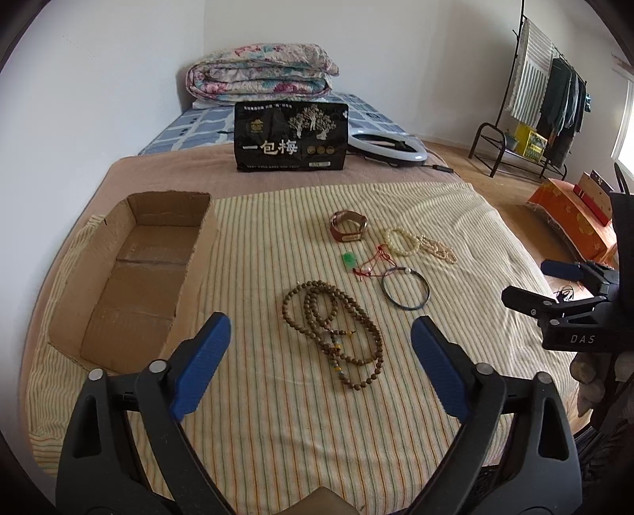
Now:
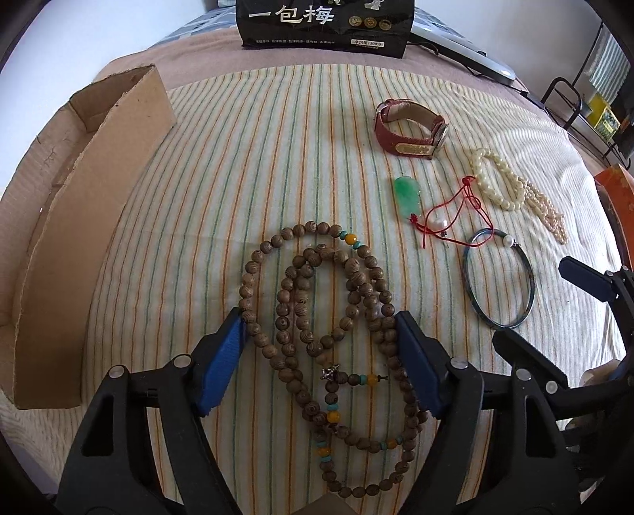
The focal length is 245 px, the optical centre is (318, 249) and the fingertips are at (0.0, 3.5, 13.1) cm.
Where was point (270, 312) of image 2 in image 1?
[301, 314]
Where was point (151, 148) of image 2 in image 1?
[211, 244]
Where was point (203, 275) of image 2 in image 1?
[266, 305]
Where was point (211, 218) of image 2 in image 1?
[262, 280]
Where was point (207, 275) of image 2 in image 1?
[267, 304]
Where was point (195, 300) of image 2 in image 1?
[263, 316]
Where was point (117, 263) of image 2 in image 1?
[207, 305]
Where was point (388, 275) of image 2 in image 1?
[347, 293]
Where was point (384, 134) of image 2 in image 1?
[335, 232]
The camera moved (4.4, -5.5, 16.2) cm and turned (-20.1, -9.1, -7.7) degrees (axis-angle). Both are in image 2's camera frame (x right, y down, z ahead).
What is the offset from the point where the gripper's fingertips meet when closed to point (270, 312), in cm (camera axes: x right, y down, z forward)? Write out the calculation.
In image 1: (301, 314)
Lens distortion: small
Corrected for the turn = (301, 314) rotated by (20.1, 9.1, 7.7) degrees = (338, 226)
Shift in y = 226 - 312 = -86 px
Pixels from centre = 226 - 249 = -23 px
Depth = (focal length · move down - pixels from centre · move ahead) / shift = (245 · (-5.5) - (-23) · 16.2) / (-86) = (-1347.5 - (-372.6)) / (-86) = -974.9 / (-86) = 11.3 cm
Right of the camera = (x - centre x) · depth / focal length = (270 - 318) · 11.3 / 245 = -2.2 cm
Down from the camera = (y - centre y) · depth / focal length = (312 - 249) · 11.3 / 245 = 2.9 cm
From the fingertips = (right, down, depth) - fingertips = (-2.2, 2.9, 11.3) - (0.0, 3.5, 13.1) = (-2.2, -0.6, -1.8) cm
Between the fingers? maybe
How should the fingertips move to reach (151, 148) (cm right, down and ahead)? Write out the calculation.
In image 1: (211, 244)
Lens distortion: too large to triangulate
Estimated depth ≈ 14.7 cm
Right of the camera ≈ -13.1 cm
Down from the camera ≈ -8.0 cm
From the fingertips = (right, down, depth) - fingertips = (-13.1, -8.0, 14.7) - (0.0, 3.5, 13.1) = (-13.1, -11.5, 1.6) cm
Between the fingers? no
